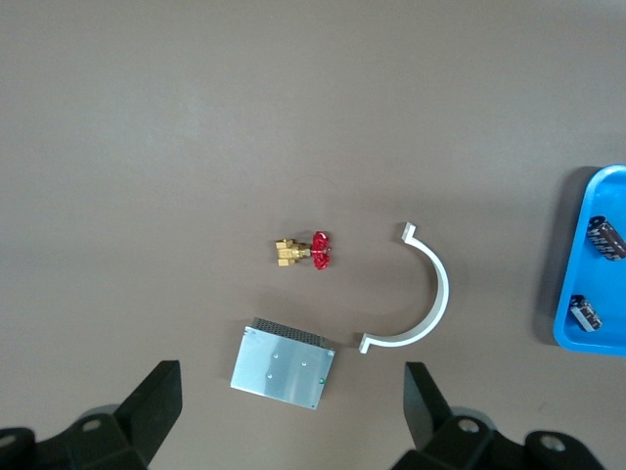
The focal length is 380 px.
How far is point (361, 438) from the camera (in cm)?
60.1
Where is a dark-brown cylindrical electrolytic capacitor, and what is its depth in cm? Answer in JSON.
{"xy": [603, 235], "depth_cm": 50.8}
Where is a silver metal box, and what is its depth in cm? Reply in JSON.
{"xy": [284, 361], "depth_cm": 53.7}
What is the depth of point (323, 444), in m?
0.604
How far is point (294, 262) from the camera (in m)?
0.551
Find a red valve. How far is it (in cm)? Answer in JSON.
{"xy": [320, 247], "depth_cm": 50.4}
